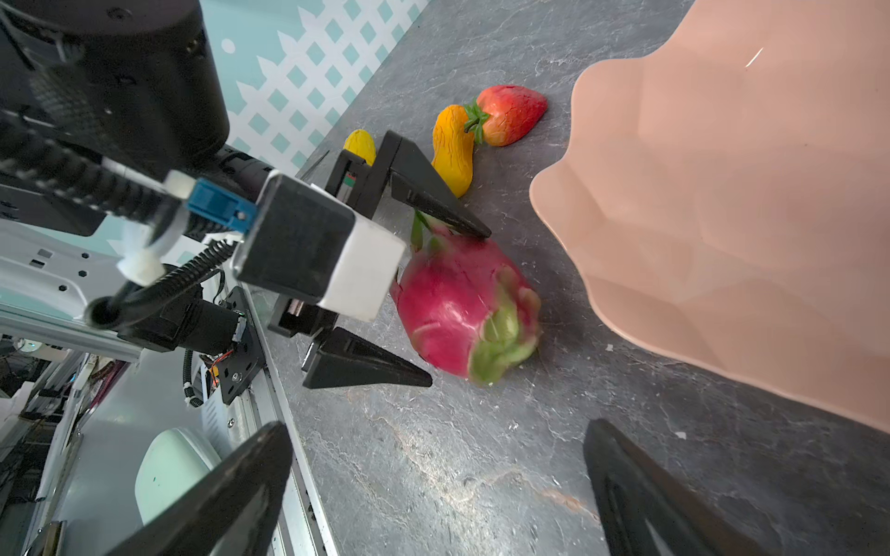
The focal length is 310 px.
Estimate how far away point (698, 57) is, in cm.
21.7
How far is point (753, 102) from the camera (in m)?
0.21
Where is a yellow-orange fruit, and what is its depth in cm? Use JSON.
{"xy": [452, 149], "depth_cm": 32.5}
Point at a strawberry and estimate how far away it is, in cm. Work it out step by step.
Pixel: (512, 112)
Opposite edges: (468, 115), (541, 115)
Size in pixels = 541 - 468 = 73 px
Real size ≈ 7.4 cm
Distance = focal length · real size / size in pixels = 310 · 7.4 / 73 = 31.4 cm
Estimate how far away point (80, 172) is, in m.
0.08
